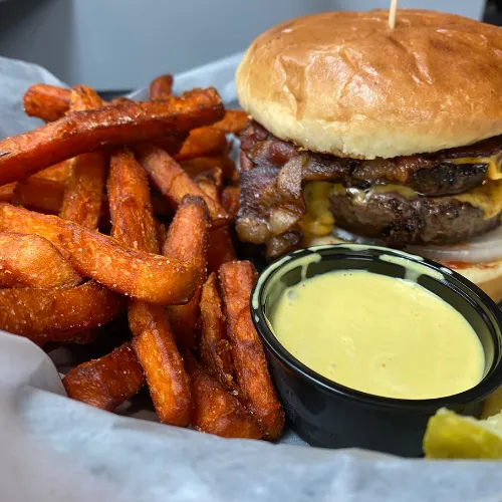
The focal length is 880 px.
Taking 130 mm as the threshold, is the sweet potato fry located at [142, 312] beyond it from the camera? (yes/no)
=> Yes.
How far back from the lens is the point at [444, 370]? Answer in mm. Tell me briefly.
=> In camera coordinates, the point at [444, 370] has a depth of 220 mm.
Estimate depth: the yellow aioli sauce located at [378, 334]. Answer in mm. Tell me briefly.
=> The depth of the yellow aioli sauce located at [378, 334] is 229 mm.
